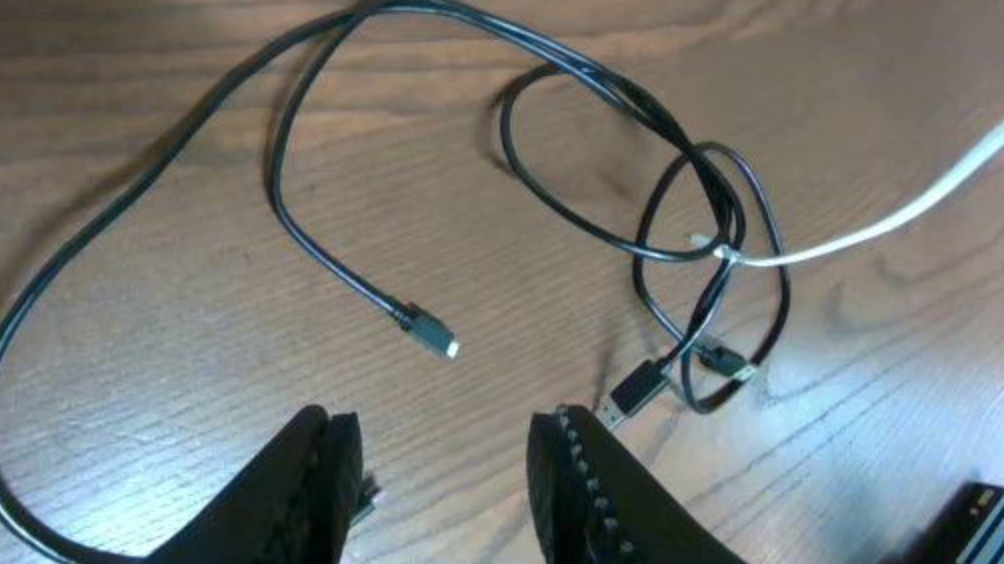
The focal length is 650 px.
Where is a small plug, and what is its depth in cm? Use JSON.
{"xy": [427, 329], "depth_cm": 27.8}
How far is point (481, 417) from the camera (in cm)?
29.2
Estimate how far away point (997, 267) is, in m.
0.576
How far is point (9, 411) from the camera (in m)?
0.206
